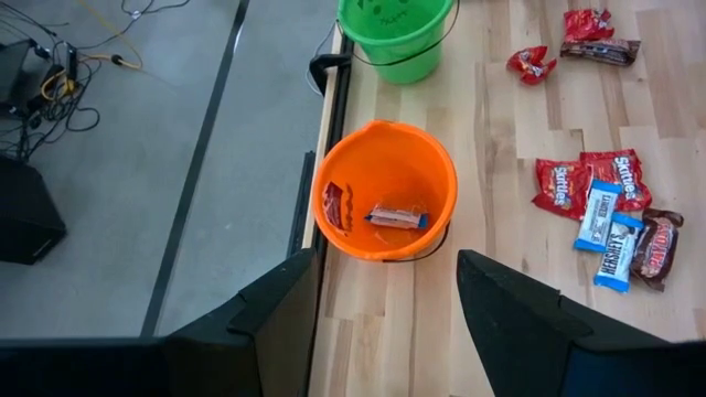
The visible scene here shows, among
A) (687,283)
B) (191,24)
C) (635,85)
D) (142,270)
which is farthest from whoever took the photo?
(191,24)

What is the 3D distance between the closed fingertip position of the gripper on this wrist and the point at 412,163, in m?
0.38

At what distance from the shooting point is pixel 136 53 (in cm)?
230.3

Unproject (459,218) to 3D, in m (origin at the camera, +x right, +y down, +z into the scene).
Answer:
(0.147, 0.024, 0.508)

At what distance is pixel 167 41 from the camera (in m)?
2.26

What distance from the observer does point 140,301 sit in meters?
1.65

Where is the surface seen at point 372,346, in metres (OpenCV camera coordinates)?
(0.022, 0.196, 0.483)

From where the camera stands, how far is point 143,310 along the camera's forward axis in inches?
64.07

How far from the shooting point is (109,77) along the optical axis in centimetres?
229.7

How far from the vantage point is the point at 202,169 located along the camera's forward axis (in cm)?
181.3

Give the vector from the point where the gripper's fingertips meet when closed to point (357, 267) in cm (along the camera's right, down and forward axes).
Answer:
(-0.7, 7.7, 41.6)

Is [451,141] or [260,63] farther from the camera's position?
[260,63]

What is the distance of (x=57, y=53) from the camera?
8.180ft

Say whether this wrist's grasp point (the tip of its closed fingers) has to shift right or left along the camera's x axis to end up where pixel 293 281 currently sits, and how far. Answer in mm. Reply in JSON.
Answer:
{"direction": "left", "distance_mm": 24}

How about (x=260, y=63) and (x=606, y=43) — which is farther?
(x=260, y=63)

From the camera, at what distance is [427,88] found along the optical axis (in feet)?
1.95

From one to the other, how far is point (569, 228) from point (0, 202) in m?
2.34

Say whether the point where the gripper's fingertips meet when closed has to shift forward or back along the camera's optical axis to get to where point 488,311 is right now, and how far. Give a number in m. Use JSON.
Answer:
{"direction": "back", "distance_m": 0.023}

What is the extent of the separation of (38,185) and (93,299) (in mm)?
846

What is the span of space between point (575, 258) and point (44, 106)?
315.3 cm

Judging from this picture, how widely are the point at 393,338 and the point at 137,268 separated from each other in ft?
5.48

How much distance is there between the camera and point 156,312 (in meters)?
1.61

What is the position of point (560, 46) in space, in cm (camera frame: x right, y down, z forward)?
(31.1, -23.6, 53.8)

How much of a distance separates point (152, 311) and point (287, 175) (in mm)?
868

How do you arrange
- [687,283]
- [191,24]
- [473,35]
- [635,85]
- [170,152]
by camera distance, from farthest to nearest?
1. [191,24]
2. [170,152]
3. [473,35]
4. [635,85]
5. [687,283]

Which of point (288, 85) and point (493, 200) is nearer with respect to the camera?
point (493, 200)

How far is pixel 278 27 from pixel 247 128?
0.66 m
